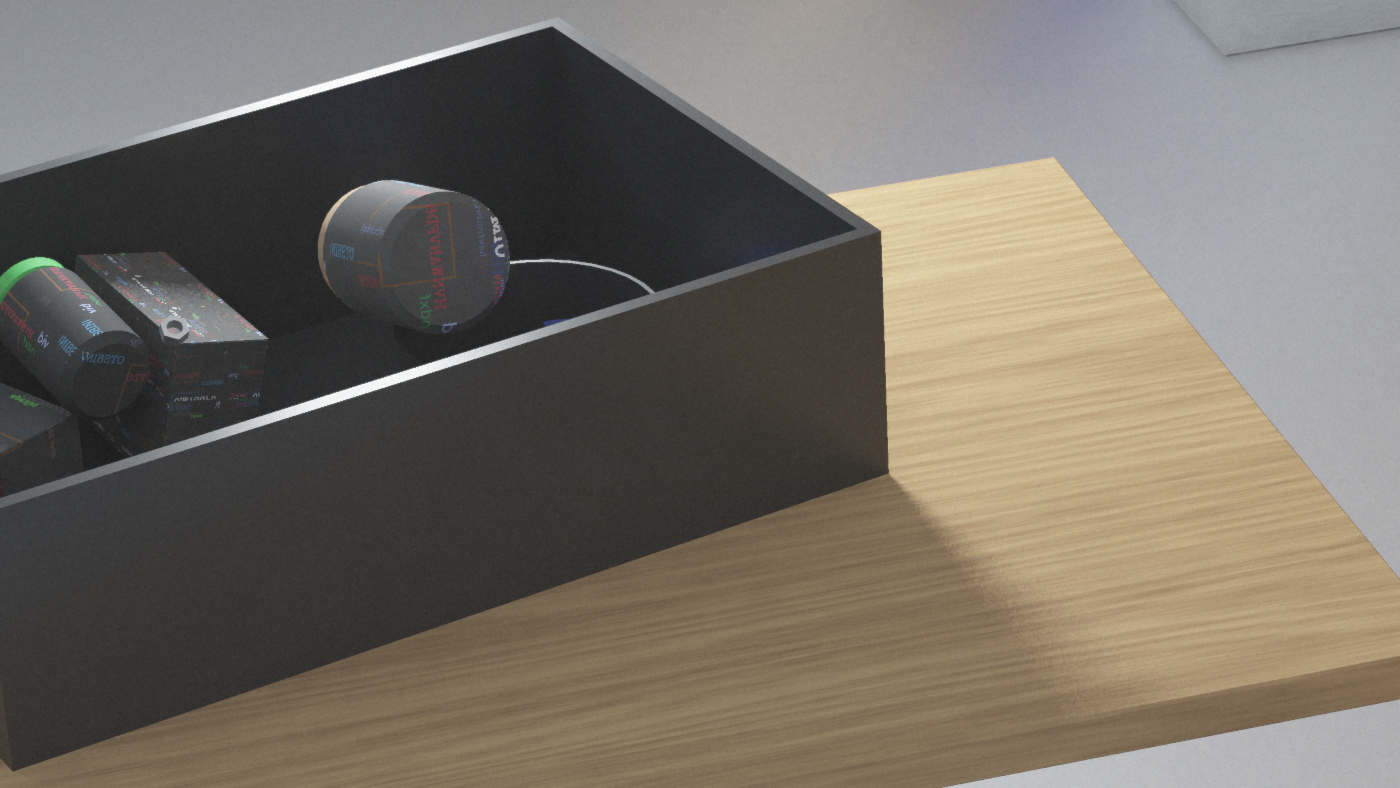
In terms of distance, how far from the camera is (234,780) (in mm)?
2818

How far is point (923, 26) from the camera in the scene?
17.205 feet

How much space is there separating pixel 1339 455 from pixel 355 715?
1.70 meters

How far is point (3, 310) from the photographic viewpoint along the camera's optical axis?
3.08m

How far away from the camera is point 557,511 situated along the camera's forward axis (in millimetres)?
2972

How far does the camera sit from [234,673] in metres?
2.89

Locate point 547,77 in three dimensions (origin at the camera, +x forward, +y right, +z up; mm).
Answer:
(3326, -103, 213)

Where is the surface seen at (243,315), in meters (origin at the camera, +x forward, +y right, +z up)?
(3.273, -0.303, 0.052)

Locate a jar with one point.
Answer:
[71, 340]

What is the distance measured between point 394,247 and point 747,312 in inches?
8.56

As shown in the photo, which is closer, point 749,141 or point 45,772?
point 45,772

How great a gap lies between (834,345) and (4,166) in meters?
2.17

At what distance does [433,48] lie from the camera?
5.25 m

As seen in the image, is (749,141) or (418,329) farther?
(749,141)

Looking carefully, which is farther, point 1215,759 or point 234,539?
point 1215,759

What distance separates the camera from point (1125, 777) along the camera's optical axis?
3.94 meters

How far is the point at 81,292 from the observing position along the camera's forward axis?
3.07m

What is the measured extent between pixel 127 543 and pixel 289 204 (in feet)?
1.61
